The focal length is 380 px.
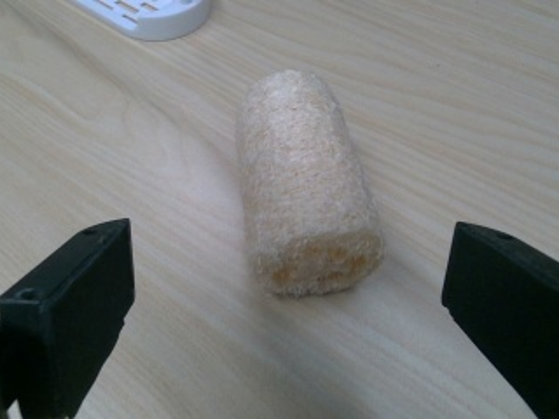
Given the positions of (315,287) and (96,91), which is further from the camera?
(96,91)

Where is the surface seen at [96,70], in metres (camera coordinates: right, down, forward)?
(-0.110, -0.084, 0.221)

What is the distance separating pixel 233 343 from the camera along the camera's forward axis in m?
0.146

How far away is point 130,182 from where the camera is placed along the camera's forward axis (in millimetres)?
181

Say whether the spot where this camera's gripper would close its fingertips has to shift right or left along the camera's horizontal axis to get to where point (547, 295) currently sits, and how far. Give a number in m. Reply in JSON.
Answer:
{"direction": "right", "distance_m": 0.046}

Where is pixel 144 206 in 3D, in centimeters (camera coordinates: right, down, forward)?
(-6.4, -0.1, 17.4)

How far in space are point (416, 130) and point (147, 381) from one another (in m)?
0.178

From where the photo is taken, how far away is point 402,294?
161 mm

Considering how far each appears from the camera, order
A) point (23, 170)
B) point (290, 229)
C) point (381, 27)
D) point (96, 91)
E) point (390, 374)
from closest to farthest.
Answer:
point (290, 229) < point (390, 374) < point (23, 170) < point (96, 91) < point (381, 27)

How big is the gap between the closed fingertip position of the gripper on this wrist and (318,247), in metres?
0.015

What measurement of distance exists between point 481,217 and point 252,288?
0.112 meters

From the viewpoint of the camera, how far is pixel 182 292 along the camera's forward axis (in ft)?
0.507

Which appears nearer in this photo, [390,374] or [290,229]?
[290,229]

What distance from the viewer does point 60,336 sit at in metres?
0.059

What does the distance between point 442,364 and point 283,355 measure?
60mm

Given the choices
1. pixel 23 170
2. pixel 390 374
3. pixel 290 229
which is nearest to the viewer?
pixel 290 229

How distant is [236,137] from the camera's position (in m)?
0.166

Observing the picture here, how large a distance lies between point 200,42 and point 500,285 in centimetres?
22.3

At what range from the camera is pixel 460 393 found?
14.2cm

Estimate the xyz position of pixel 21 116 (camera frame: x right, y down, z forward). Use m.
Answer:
(-0.142, -0.052, 0.199)

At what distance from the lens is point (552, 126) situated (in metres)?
0.217

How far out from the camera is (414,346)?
0.492 ft

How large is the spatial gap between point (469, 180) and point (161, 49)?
7.59 inches

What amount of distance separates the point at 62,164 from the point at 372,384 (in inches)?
6.82

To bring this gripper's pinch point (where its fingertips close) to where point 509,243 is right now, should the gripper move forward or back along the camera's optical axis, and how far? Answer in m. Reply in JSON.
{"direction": "back", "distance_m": 0.032}

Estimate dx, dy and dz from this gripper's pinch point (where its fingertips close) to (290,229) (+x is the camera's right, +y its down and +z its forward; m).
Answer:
(0.003, 0.000, 0.006)

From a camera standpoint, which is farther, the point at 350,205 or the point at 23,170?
the point at 23,170
